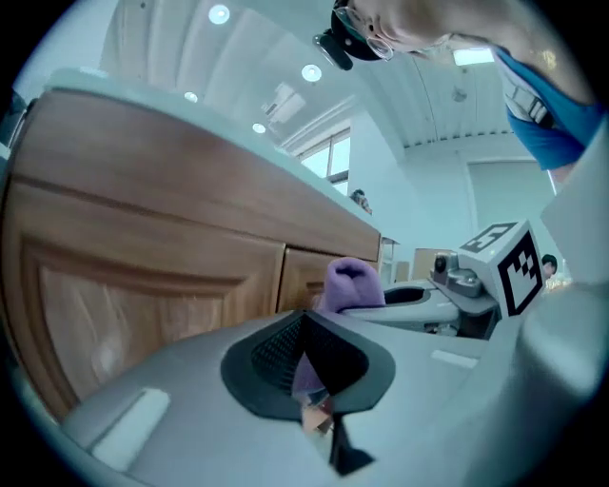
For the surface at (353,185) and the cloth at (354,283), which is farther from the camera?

Of the surface at (353,185) and the cloth at (354,283), the camera is farther from the surface at (353,185).

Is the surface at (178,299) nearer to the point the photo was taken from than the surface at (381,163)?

Yes

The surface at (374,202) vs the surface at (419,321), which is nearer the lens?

Between the surface at (374,202) and the surface at (419,321), the one closer to the camera is the surface at (419,321).

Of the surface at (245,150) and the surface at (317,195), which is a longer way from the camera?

Given the surface at (245,150) and the surface at (317,195), the farther one from the lens is the surface at (317,195).

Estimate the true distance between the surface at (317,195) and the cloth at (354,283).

The distance separating the surface at (317,195) and the cloth at (354,283) is roughly 114 millimetres.

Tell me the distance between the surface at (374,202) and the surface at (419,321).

A string stretched from the surface at (374,202) to the surface at (419,321) would measure 3079 millimetres.

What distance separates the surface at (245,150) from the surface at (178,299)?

The 3D distance between the surface at (245,150) and the surface at (178,299) comes to 136 millimetres.

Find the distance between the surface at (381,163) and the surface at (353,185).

Going straight from the surface at (381,163) to the surface at (353,185) covers 782 millimetres.

